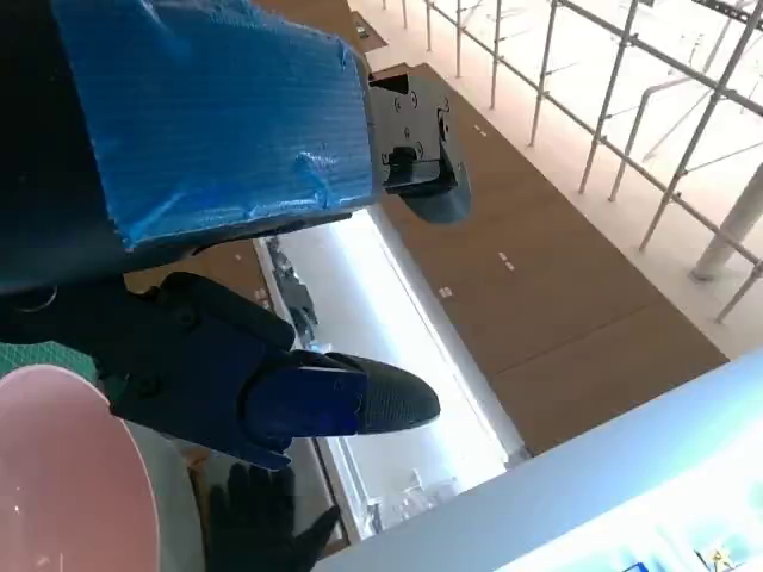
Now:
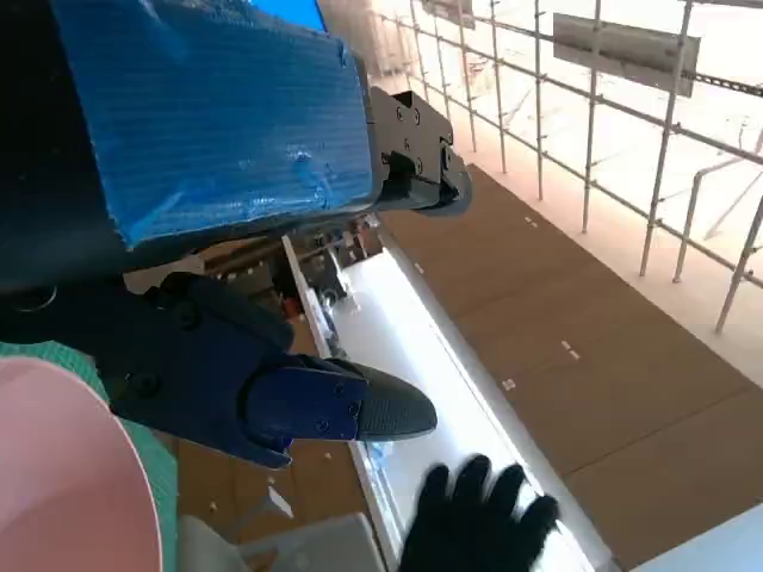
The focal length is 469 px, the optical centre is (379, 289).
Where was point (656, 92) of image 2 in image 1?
[618, 0]
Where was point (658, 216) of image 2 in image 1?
[603, 133]
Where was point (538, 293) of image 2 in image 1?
[481, 205]
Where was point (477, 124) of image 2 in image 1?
[434, 19]
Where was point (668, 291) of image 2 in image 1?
[602, 209]
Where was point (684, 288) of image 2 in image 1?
[618, 207]
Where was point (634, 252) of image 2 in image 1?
[576, 168]
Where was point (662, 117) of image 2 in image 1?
[621, 26]
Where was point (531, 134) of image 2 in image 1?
[488, 35]
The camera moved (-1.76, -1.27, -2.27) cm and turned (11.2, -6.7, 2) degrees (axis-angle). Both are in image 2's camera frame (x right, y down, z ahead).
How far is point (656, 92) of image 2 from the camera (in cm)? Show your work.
Match in image 1: (618, 0)
Lens distortion: small
With the camera's turn undone = (618, 0) rotated by (-11.2, 6.7, -2) degrees = (655, 92)
Disparity in x = 655 − 656 = -1 px, too small to triangulate
Depth ≈ 285.6 cm
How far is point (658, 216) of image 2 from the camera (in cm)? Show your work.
Match in image 1: (603, 133)
Lens distortion: small
With the camera's turn undone = (603, 133) rotated by (-11.2, 6.7, -2) degrees = (658, 215)
Disparity in y = 215 − 216 = -1 px, too small to triangulate
Depth ≈ 303.1 cm
